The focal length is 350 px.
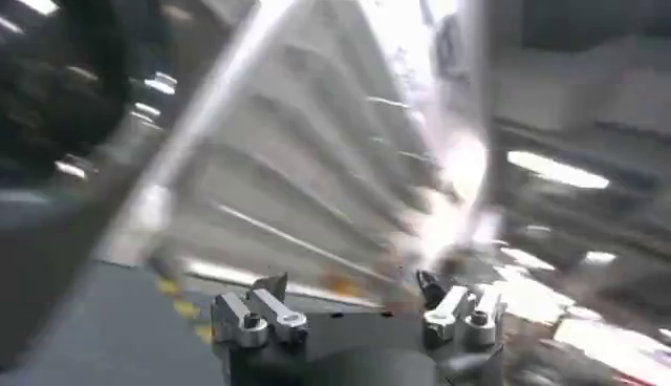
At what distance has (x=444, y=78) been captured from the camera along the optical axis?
3202 millimetres

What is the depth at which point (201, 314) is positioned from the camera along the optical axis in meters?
1.511

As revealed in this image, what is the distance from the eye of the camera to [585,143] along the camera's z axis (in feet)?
14.468

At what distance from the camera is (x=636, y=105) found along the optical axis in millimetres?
3602

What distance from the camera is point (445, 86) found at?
3297 mm
